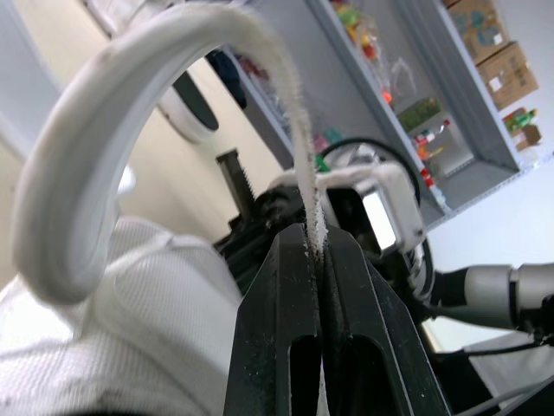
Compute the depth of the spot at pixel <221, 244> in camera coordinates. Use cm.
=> It's roughly 20 cm from the lens.
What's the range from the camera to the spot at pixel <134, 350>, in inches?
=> 3 in from the camera.
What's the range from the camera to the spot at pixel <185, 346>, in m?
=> 0.09 m.
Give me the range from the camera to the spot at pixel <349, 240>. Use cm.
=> 8 cm from the camera.
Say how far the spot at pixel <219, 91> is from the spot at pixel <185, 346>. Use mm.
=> Somewhere around 569 mm.
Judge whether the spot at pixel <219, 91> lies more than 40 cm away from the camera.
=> Yes.
